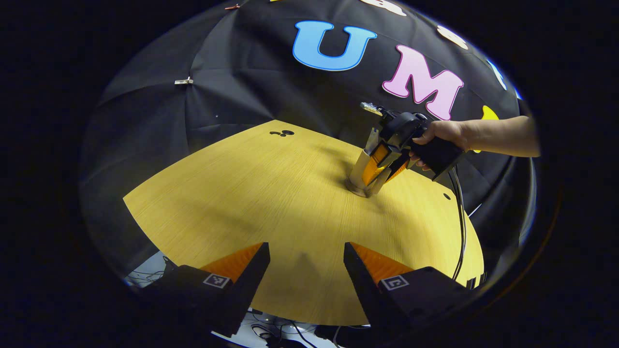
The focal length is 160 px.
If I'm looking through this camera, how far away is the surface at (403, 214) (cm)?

about 35.9cm

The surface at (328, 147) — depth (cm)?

about 60.6cm

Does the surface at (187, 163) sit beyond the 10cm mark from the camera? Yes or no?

yes

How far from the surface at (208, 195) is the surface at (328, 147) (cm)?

about 47.7cm

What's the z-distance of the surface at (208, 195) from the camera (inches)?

about 10.4in

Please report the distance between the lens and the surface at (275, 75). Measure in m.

about 0.504m

